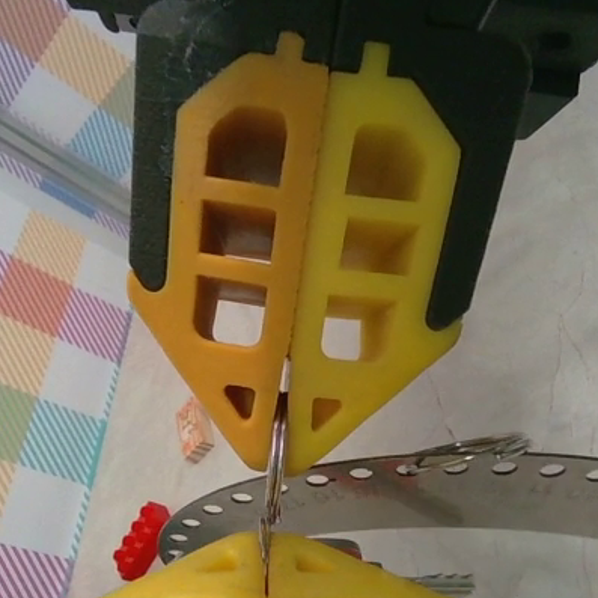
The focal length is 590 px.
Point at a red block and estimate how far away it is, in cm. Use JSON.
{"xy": [136, 555], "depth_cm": 51.6}
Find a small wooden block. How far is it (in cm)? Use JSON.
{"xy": [196, 433], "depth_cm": 53.4}
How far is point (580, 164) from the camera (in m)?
0.357
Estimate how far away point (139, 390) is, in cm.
70.0
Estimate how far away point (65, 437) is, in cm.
73.3
